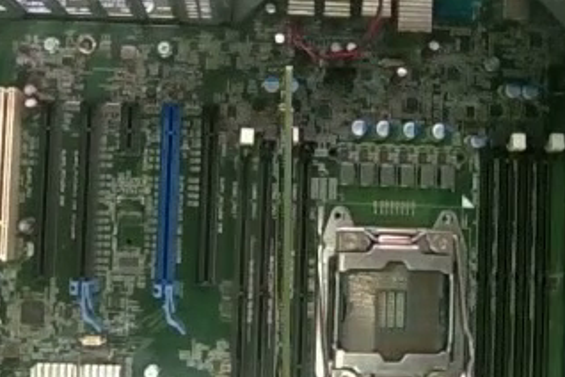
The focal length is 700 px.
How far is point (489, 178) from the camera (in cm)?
35.8
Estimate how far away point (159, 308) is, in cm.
35.4
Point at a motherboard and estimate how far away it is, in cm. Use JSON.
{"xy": [208, 221], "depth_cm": 35.0}
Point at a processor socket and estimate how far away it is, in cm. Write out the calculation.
Pixel: (389, 283)
Opposite edges: (318, 308), (466, 308)
Size in pixels = 466 - 318 = 148 px
Actual size ≈ 7.6 cm
Distance = focal length · actual size / size in pixels = 700 · 7.6 / 148 = 35.9 cm
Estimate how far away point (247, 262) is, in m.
0.356
